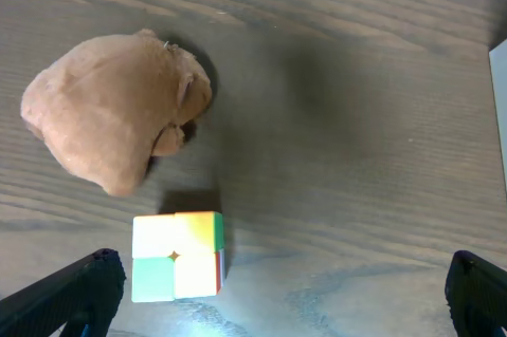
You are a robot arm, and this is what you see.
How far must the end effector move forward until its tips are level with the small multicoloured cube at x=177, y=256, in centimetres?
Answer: about 8.5 cm
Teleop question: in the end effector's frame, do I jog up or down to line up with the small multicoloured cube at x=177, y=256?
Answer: down
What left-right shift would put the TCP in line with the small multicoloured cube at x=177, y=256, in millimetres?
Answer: left by 61 mm
